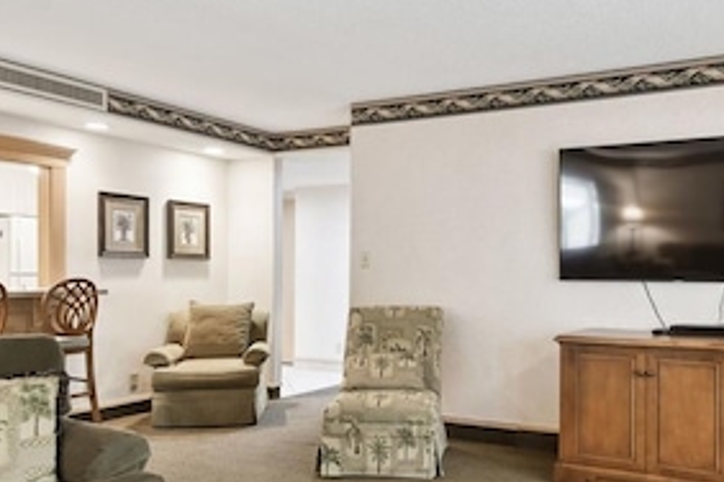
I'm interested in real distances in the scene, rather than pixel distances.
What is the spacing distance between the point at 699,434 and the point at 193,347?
3.85 meters

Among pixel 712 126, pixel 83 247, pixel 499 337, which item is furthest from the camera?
pixel 83 247

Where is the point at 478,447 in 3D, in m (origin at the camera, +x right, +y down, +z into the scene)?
(0.78, 1.35, 4.57)

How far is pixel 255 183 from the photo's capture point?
22.0ft

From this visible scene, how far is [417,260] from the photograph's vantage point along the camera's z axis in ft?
16.3

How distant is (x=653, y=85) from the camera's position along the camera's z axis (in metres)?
4.12

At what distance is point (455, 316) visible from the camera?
4.81 metres

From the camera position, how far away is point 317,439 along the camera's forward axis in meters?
4.87

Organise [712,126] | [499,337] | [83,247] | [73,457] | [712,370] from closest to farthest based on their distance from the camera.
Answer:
1. [73,457]
2. [712,370]
3. [712,126]
4. [499,337]
5. [83,247]

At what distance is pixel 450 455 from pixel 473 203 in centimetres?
164

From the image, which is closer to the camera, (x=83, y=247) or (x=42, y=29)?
(x=42, y=29)

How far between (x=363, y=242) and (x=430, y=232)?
1.80 ft

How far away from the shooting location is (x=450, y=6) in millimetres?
3303

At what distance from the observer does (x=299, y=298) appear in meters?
8.87

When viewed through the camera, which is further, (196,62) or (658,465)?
(196,62)

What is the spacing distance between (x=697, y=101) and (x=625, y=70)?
475mm

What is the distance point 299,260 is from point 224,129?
3.12 metres

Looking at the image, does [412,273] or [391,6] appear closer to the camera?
[391,6]

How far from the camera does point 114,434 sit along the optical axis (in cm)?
273

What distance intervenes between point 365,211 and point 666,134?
2129 millimetres

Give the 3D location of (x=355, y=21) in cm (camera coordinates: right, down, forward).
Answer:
(-1, -106, 355)

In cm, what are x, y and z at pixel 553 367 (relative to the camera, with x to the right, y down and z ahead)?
(123, 81, 442)

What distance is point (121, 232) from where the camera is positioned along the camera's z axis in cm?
591
